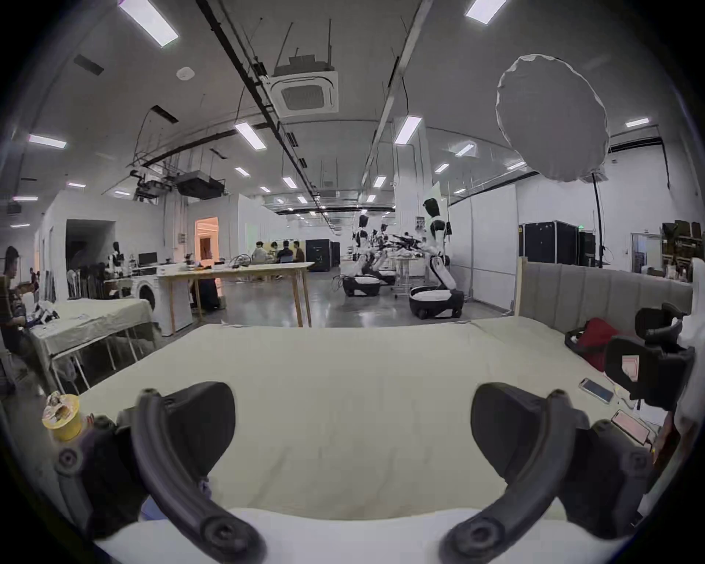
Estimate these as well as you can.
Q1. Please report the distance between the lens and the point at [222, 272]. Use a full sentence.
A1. In camera coordinates, the point at [222, 272] has a depth of 174.3 cm.

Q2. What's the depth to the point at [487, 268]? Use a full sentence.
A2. From the viewpoint of this photo, the point at [487, 268] is 278.0 cm away.

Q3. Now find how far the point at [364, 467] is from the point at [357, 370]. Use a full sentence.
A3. The estimated distance from the point at [364, 467] to the point at [357, 370] is 37.7 cm.

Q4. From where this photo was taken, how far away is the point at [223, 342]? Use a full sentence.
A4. Relative to the camera, the point at [223, 342] sits at a depth of 85.6 cm.

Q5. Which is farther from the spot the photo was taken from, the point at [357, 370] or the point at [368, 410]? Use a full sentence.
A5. Seen from the camera, of the point at [357, 370] and the point at [368, 410] the further one is the point at [357, 370].

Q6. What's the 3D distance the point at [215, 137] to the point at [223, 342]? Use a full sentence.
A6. The distance from the point at [215, 137] to the point at [223, 342] is 498.5 cm.

